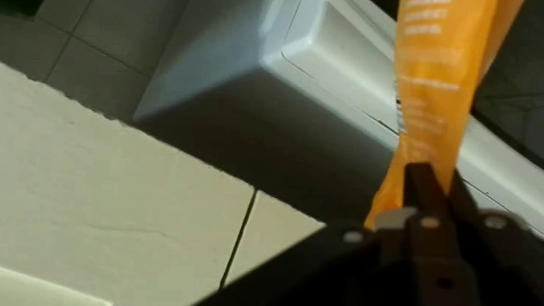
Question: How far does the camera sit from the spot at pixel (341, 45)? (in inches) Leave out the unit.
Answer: 11

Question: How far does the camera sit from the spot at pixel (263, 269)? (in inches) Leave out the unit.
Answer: 4

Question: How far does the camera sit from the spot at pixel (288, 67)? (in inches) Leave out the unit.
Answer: 12

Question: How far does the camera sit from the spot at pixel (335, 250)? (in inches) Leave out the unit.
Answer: 4

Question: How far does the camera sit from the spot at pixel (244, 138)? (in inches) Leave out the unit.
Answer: 18

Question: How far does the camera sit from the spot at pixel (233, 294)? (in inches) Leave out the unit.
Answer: 4

